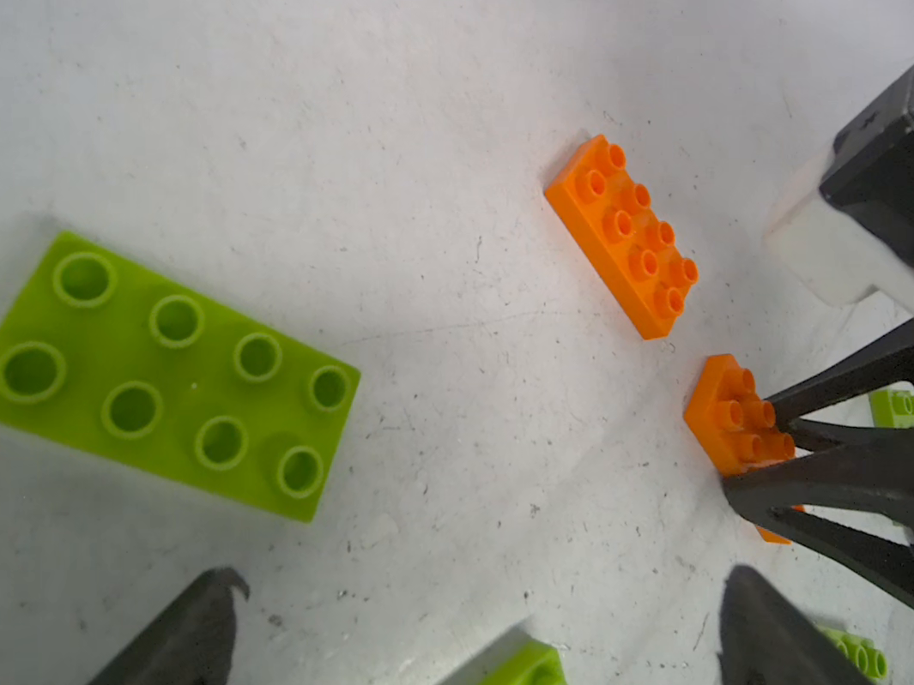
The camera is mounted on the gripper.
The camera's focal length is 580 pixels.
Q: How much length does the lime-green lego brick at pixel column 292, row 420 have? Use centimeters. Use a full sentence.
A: Physically, the lime-green lego brick at pixel column 292, row 420 is about 6.3 cm in length.
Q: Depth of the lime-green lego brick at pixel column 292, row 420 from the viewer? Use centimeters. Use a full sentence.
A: From the lens, the lime-green lego brick at pixel column 292, row 420 is about 11.7 cm away.
